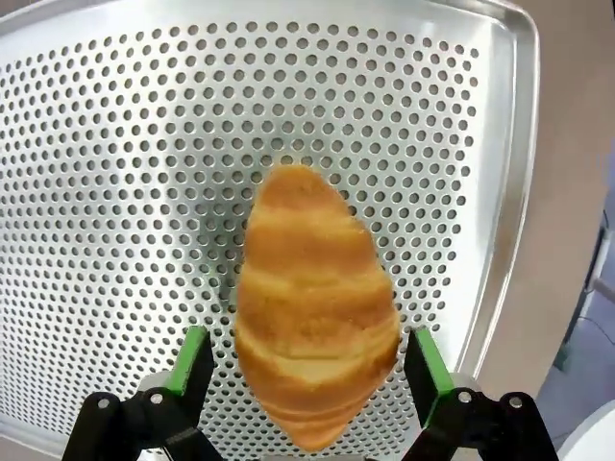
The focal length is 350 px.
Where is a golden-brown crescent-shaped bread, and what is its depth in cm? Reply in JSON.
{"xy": [317, 324], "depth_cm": 11.4}
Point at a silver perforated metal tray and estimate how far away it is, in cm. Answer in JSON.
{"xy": [150, 112], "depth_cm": 12.8}
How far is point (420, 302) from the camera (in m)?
0.167
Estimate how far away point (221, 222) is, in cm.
14.7
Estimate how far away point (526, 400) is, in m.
0.081
